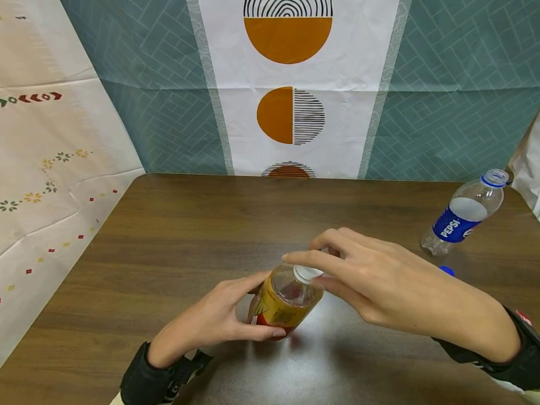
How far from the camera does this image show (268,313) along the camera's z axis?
31.7cm

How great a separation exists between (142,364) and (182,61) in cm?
55.0

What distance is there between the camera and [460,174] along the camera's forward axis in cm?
63.3

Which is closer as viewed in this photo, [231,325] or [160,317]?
[231,325]

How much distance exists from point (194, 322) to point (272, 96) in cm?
48.7

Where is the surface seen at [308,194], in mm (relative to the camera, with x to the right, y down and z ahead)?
(100, -24, 681)

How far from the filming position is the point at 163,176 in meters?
0.76

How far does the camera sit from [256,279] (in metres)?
0.34

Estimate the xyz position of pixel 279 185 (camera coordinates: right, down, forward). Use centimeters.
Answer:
(2.7, -5.2, 71.4)

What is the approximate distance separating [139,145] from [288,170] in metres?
0.42

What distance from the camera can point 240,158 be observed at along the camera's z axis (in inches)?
27.48

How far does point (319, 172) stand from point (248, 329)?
1.588 feet

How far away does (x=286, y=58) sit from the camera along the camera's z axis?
503 millimetres

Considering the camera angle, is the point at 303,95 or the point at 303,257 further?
the point at 303,95

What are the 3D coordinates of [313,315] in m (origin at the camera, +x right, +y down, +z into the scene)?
(0.079, 0.227, 0.475)

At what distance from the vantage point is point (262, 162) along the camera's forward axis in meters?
0.70

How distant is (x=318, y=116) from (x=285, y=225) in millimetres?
283

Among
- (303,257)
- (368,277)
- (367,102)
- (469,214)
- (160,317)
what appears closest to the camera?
(368,277)

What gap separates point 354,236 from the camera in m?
0.25

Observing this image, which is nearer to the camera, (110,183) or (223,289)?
(223,289)

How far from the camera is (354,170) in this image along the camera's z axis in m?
0.67

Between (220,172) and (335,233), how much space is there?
54.0 cm

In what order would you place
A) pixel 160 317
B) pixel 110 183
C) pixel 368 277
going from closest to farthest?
pixel 368 277, pixel 160 317, pixel 110 183
